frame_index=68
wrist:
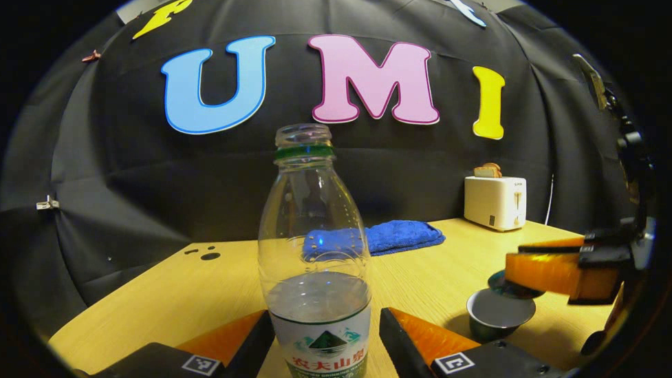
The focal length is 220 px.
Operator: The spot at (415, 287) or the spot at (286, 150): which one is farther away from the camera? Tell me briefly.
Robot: The spot at (415, 287) sits farther back.
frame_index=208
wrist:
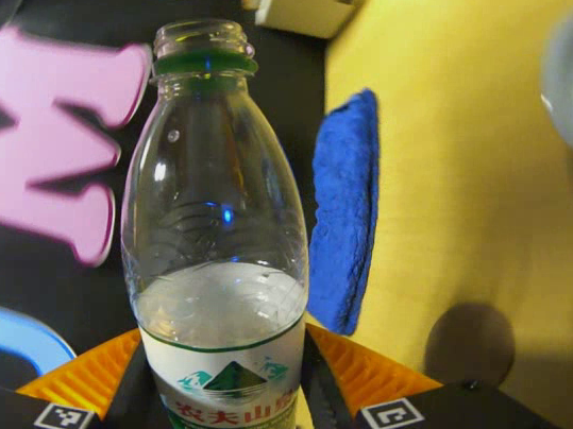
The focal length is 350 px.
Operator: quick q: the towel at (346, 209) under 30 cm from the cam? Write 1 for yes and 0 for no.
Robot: 0
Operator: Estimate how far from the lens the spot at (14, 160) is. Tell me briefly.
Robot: About 33.5 cm from the camera.
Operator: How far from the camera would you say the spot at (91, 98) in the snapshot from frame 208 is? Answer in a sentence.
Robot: The spot at (91, 98) in the snapshot from frame 208 sits about 38.0 cm away.
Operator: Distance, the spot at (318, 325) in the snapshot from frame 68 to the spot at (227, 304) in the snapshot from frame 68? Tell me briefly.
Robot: About 26.0 cm, straight-line.
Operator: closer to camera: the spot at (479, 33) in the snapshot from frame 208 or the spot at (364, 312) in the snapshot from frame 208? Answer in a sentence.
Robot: That would be the spot at (479, 33) in the snapshot from frame 208.
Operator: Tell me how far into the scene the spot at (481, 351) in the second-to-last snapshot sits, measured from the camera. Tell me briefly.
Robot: It's about 5.5 cm away.
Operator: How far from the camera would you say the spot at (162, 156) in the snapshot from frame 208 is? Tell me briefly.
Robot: Close to 8.9 cm.
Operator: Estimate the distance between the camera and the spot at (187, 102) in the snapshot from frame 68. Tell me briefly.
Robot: The depth is 41.8 cm.
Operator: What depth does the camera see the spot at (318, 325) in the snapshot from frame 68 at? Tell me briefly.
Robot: It's roughly 9.2 cm from the lens.
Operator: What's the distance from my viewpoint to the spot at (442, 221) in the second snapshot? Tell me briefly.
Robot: About 27.7 cm.
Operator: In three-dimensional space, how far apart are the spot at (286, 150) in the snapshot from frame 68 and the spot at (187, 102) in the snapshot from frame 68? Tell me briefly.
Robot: I get 51.9 cm.
